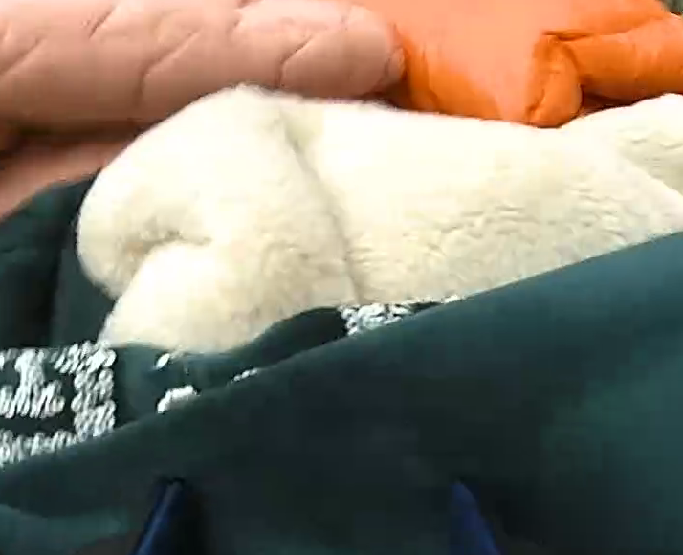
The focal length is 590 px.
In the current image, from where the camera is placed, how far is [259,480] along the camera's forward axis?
10.9 centimetres

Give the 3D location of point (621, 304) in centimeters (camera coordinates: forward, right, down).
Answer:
(13.4, 6.9, 0.5)

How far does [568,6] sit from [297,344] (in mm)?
199

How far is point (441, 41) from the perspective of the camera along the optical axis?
0.735 feet

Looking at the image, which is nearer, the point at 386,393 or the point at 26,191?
the point at 386,393

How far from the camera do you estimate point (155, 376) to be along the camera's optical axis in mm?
117

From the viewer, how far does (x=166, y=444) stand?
0.107 m

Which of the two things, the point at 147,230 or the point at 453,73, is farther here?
the point at 453,73

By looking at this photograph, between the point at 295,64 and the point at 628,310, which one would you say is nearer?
the point at 628,310

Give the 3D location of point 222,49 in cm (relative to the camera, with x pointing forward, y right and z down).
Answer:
(17.5, -3.7, -7.3)

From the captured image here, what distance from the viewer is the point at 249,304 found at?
128 millimetres

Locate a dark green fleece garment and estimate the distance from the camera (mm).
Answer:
(502, 427), 121 mm

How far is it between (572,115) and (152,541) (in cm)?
19.9

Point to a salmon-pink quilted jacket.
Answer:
[82,72]

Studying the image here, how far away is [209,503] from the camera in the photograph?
0.106 m

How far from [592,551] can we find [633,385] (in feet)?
0.138

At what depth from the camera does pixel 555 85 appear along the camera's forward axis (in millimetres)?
202

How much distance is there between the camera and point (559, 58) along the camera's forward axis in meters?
0.208

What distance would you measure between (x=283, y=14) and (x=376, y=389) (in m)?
0.142
